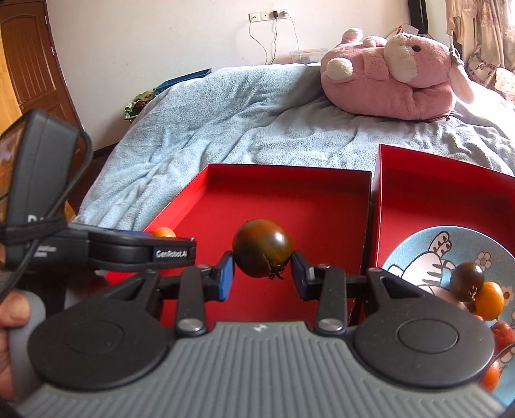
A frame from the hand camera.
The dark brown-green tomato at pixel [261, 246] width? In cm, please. about 3.6 centimeters
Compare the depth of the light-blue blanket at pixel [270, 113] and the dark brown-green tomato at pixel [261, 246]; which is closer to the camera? the dark brown-green tomato
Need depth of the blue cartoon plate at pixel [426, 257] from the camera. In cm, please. about 19.4 centimeters
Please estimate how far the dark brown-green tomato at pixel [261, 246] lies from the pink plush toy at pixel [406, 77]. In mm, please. about 528 millimeters
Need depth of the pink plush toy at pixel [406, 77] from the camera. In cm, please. about 41.9 centimeters
